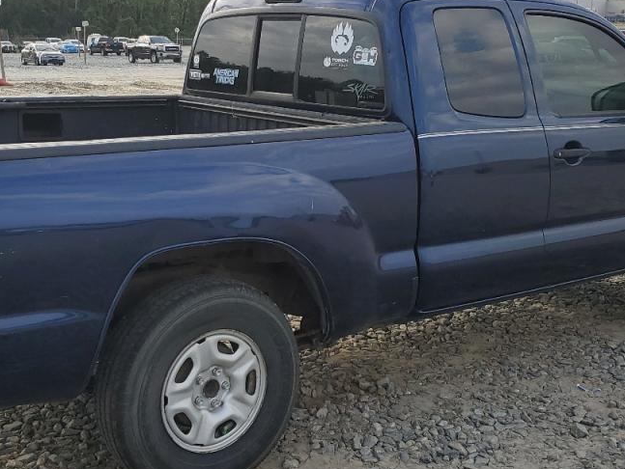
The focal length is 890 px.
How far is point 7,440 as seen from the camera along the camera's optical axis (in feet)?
12.8

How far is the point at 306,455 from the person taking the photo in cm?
390

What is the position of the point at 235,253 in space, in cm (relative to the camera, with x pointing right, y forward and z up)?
(-32, 363, -8)

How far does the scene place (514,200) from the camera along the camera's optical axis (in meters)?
4.32

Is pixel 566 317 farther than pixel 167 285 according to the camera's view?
Yes

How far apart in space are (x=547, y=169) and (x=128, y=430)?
243cm

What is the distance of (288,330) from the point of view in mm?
3578

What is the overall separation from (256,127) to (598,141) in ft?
5.78

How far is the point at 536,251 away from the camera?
4.47 meters

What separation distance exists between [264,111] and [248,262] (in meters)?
1.22

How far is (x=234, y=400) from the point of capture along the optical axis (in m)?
3.51

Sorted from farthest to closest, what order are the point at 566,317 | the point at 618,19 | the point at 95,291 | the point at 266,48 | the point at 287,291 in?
the point at 618,19, the point at 566,317, the point at 266,48, the point at 287,291, the point at 95,291

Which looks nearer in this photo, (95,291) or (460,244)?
(95,291)

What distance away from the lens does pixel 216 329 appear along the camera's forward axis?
133 inches

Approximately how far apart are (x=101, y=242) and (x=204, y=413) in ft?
2.73

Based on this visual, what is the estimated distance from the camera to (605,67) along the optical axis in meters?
4.88

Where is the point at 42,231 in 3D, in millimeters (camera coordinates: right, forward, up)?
(-902, 2925, 11)

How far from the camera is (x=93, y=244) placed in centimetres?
304

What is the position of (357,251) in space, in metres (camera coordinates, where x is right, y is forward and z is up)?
(0.19, 3.74, -0.07)

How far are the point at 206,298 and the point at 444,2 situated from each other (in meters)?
1.92

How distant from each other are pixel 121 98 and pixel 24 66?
50517mm

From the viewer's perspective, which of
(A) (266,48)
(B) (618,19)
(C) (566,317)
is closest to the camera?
(A) (266,48)

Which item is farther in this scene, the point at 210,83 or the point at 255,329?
the point at 210,83
